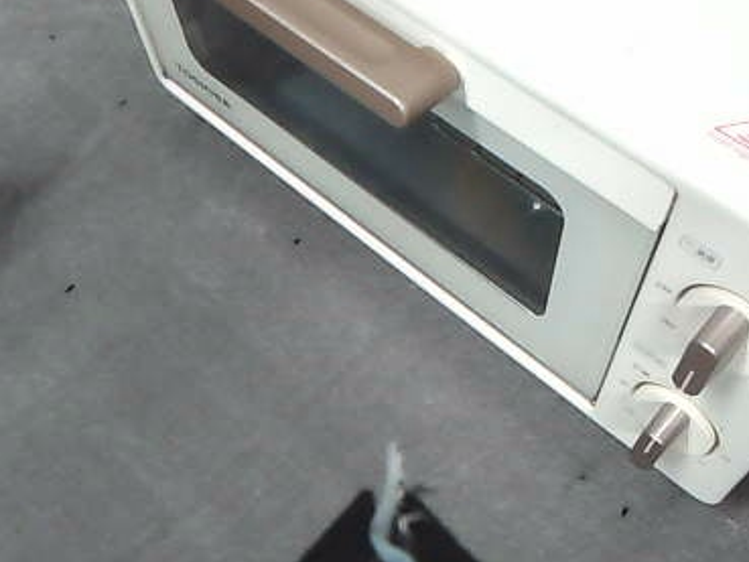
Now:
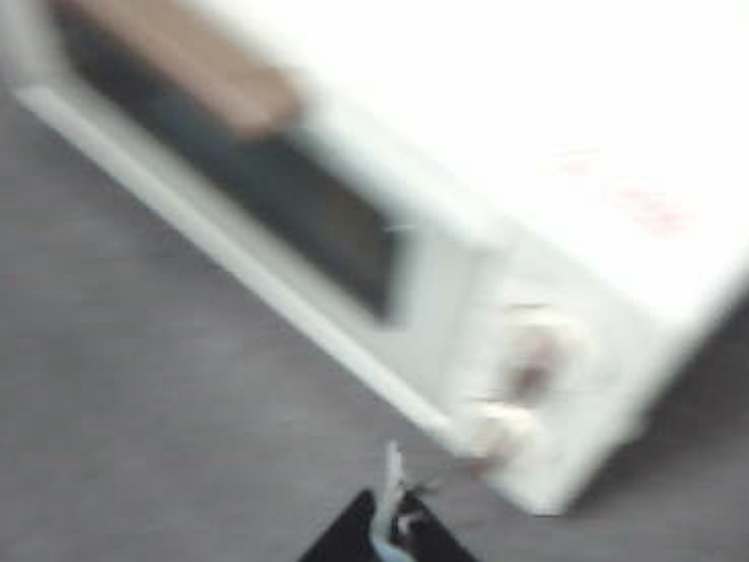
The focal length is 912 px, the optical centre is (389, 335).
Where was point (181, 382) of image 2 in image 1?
[322, 367]
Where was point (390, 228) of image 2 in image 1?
[542, 205]
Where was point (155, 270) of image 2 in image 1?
[292, 255]
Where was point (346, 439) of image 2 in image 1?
[488, 423]
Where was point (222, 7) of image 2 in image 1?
out of view
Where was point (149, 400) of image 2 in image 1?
[291, 385]
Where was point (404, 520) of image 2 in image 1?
on the gripper
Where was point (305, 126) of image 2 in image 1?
[453, 102]
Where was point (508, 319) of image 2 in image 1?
[674, 298]
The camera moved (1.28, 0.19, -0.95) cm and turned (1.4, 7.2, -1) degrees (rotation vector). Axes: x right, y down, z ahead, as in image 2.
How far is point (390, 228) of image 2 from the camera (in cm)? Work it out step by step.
Match in image 1: (542, 205)
Lens distortion: small
Corrected for the turn = (542, 205) rotated by (-1.4, -7.2, 1) degrees = (428, 231)
Disparity in x = 428 − 390 = 38 px
Pixels from centre = 428 − 389 = 39 px
Depth = (focal length × move right − pixels from centre × move ahead) / disparity = (912 × 1.28 − 39 × (-0.95)) / 38 = (1167.36 − (-37.05)) / 38 = 1204.41 / 38 = 31.7 cm
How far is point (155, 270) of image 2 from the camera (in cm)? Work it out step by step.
Match in image 1: (292, 255)
Lens distortion: small
Corrected for the turn = (292, 255) rotated by (-1.4, -7.2, 1) degrees = (175, 273)
Disparity in x = 175 − 155 = 20 px
Pixels from centre = 175 − 389 = -214 px
Depth = (focal length × move right − pixels from centre × move ahead) / disparity = (912 × 1.28 − (-214) × (-0.95)) / 20 = (1167.36 − 203.3) / 20 = 964.06 / 20 = 48.2 cm
